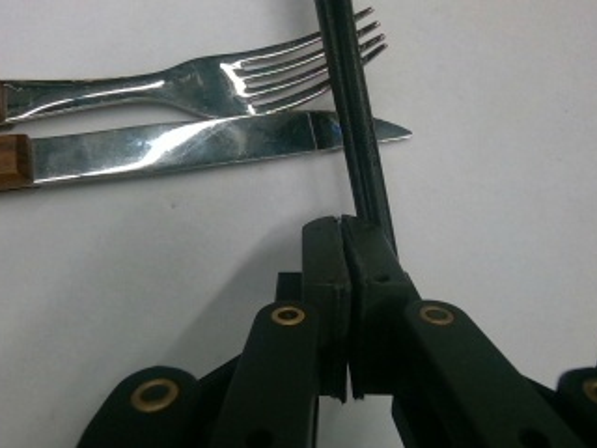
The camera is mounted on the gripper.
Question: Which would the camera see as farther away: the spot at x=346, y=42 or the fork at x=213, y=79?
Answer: fork at x=213, y=79

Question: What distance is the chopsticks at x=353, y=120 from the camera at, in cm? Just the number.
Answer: 9.4

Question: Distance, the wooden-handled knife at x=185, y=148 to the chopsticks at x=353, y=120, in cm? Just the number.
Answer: 4.8

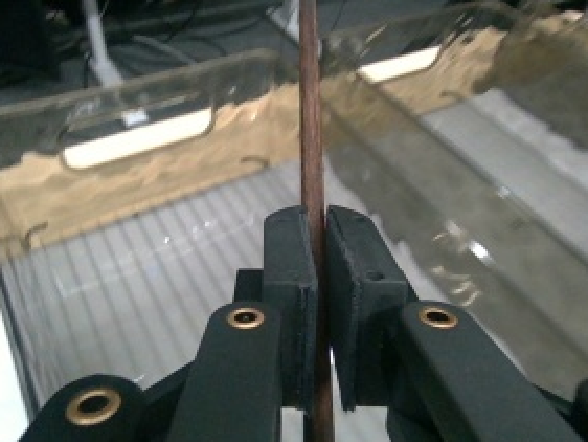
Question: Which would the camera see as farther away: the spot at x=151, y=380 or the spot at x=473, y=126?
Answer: spot at x=473, y=126

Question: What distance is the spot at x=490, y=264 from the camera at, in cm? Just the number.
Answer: 17.0

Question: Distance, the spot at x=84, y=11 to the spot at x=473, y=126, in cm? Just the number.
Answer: 132.7

